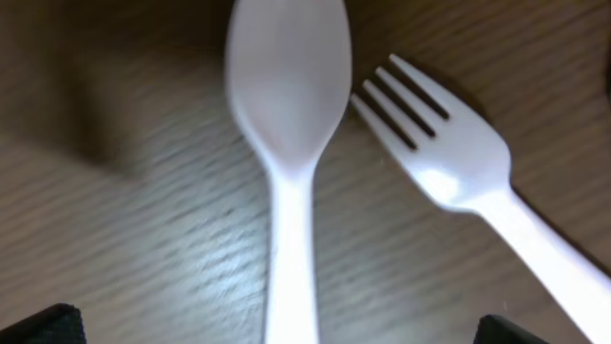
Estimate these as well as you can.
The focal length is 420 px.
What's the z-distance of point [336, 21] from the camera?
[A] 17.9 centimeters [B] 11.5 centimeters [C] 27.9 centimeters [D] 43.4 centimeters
B
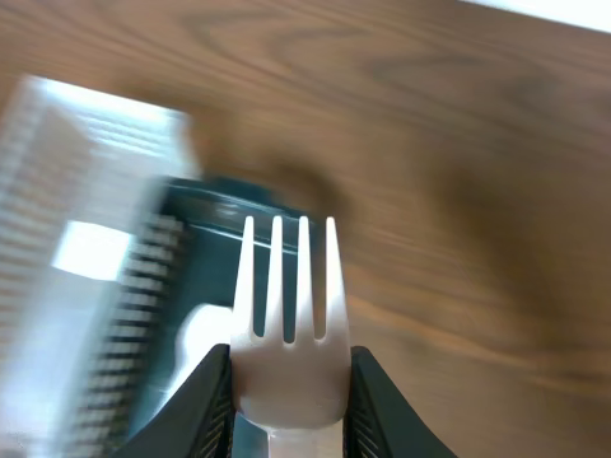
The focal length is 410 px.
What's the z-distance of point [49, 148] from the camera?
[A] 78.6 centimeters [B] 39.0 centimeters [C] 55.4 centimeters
B
